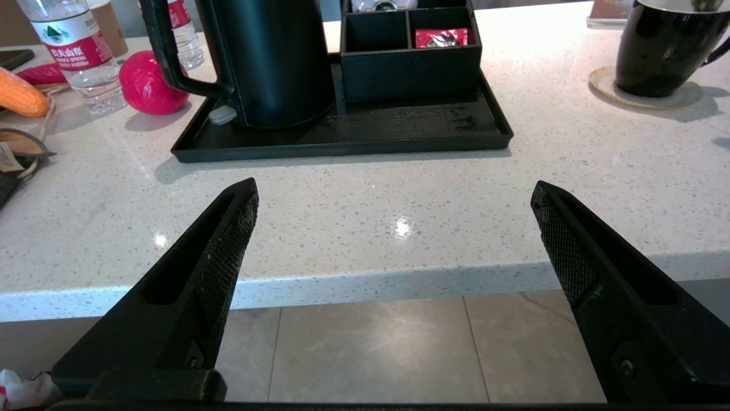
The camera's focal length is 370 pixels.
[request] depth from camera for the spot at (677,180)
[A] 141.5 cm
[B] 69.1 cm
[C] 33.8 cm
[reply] [C]
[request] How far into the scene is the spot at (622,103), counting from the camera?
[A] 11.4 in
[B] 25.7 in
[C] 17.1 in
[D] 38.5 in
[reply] [C]
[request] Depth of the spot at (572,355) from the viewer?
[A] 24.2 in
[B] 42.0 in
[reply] [B]
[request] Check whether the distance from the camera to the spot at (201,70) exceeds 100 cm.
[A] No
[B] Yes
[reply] [A]
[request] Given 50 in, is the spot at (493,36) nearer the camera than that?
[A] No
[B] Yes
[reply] [B]
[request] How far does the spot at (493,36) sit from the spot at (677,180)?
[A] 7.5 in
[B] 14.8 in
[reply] [B]
